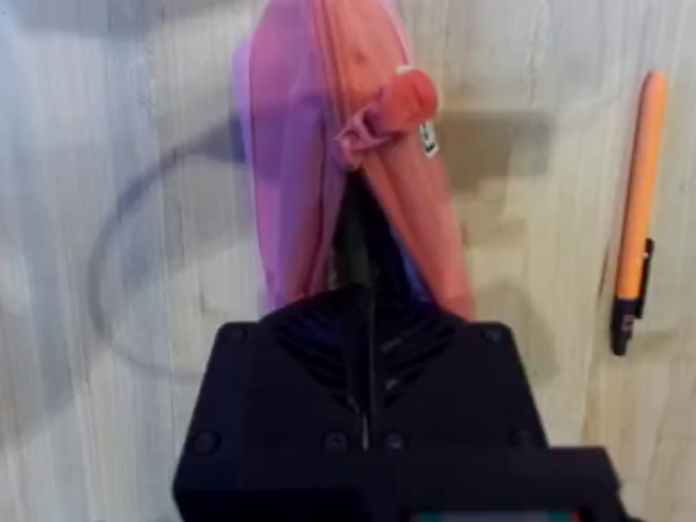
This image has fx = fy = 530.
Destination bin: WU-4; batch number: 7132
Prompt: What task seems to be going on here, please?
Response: Handling a zippered pouch

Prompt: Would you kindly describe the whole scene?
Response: A pink, zippered fabric pouch lies partly open on a pale wood-grain surface, with a dark gripper reaching in from the bottom of the view. An orange pen with a black end rests to the right, and soft shadows fall across the surface.

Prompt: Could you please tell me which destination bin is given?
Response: WU-4

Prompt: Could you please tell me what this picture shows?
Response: A black gripper is positioned at an open pink fabric pouch on a light wooden surface, with an orange and black pen lying to the right.

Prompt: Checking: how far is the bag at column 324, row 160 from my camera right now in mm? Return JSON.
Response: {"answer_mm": 180}

